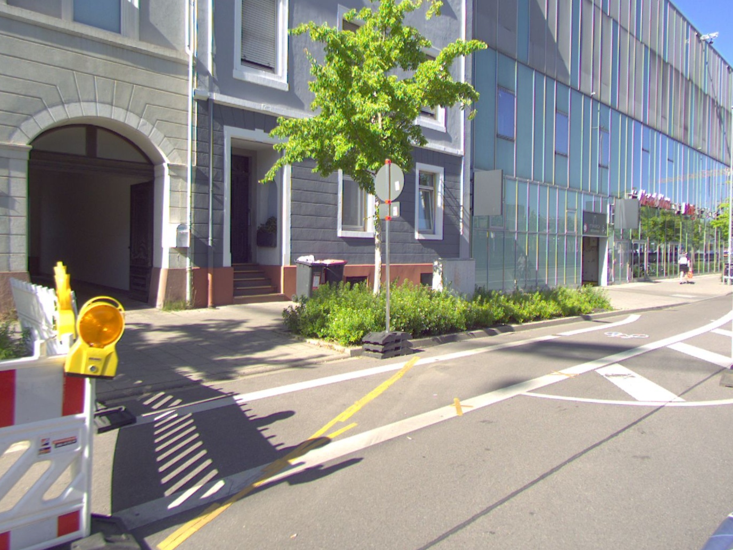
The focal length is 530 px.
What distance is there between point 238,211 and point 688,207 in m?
35.5

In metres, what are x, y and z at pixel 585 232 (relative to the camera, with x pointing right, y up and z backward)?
(10.55, 2.01, -26.53)

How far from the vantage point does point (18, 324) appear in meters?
8.27

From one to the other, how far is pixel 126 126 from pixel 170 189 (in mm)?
1471

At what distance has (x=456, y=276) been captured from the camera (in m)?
12.1

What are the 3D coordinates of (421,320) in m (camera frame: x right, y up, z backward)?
(0.96, -0.77, -9.59)

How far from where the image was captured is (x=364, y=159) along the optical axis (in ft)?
31.3

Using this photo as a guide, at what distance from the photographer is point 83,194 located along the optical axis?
15419mm

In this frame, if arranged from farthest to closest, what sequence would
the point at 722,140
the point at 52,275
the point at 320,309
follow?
1. the point at 722,140
2. the point at 52,275
3. the point at 320,309

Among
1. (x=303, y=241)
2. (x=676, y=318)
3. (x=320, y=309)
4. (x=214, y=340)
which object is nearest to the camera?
(x=214, y=340)

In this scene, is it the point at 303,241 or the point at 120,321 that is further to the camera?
the point at 303,241

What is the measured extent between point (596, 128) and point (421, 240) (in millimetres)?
15110

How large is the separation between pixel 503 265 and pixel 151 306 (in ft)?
46.7

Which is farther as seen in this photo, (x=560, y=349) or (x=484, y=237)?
(x=484, y=237)

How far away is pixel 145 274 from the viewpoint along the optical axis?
11625 millimetres

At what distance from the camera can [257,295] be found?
1239 centimetres

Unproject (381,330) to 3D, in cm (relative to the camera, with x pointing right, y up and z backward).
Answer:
(23, -83, -832)

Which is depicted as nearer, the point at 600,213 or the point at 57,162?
the point at 57,162

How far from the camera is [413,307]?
365 inches

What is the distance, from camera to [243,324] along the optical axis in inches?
377

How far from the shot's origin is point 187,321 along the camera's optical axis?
951cm

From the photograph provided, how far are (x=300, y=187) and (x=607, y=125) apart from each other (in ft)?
68.2

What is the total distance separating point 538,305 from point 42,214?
17190mm
